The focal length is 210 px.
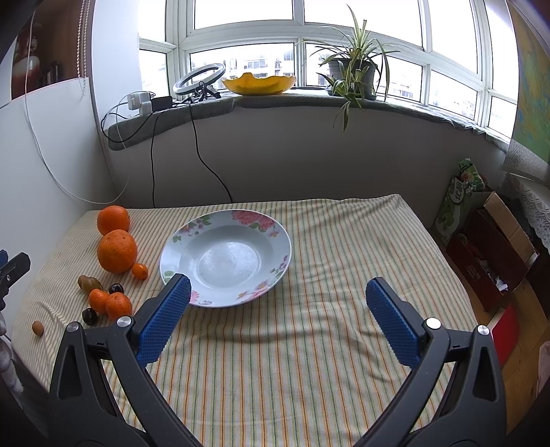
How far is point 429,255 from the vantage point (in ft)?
0.857

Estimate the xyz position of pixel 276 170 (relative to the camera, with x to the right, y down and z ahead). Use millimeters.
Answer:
(1, -125, 559)

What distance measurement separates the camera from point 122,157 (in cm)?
50.7

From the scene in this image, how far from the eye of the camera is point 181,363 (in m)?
0.167

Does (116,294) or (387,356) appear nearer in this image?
(387,356)

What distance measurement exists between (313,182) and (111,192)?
0.664m

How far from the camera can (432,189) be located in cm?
59.4

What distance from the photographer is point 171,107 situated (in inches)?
18.04

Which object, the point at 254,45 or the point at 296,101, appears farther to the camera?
the point at 254,45

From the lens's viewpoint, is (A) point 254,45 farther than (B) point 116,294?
Yes

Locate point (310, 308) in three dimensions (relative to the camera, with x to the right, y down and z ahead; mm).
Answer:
(39, 106, 226)

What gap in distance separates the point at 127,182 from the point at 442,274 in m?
0.820

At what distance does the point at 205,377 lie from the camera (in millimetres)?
158

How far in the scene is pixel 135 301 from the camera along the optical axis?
228 mm

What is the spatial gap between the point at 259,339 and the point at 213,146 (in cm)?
46.8

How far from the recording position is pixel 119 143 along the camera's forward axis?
1.558 ft

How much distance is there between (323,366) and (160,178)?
610mm
